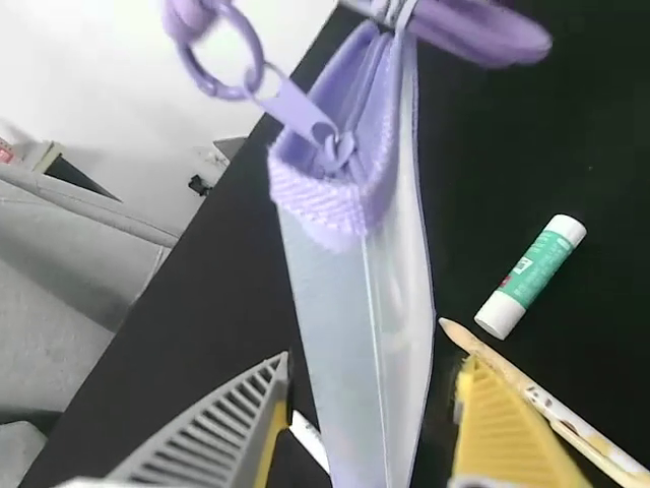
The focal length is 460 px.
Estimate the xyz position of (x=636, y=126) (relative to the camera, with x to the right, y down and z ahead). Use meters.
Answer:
(0.205, -0.072, 0.295)

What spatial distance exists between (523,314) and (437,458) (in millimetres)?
97

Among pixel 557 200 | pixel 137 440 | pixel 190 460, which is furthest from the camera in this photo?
pixel 137 440

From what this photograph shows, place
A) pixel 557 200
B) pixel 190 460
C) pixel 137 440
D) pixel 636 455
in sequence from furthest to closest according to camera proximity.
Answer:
pixel 137 440, pixel 557 200, pixel 636 455, pixel 190 460

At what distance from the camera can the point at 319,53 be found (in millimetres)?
591

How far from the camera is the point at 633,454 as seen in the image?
8.35 inches

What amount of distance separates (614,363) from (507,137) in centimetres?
18.1

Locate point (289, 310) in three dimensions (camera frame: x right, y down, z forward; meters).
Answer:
(-0.021, 0.061, 0.395)

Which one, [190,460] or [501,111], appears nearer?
[190,460]

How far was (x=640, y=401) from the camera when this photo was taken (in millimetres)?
221

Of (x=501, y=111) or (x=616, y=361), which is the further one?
(x=501, y=111)

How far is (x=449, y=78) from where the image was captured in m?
0.424

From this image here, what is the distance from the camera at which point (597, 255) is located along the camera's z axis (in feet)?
0.881

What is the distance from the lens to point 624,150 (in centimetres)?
29.1

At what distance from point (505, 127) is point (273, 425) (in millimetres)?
323

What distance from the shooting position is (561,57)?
35.9cm

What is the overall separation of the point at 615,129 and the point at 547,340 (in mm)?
150

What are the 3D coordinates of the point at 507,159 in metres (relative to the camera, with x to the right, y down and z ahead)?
(0.142, -0.059, 0.341)

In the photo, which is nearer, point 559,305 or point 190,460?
point 190,460

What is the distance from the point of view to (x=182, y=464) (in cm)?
8.2

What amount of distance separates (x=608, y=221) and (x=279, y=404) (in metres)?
0.251

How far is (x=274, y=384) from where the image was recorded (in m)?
0.108

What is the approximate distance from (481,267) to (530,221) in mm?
43
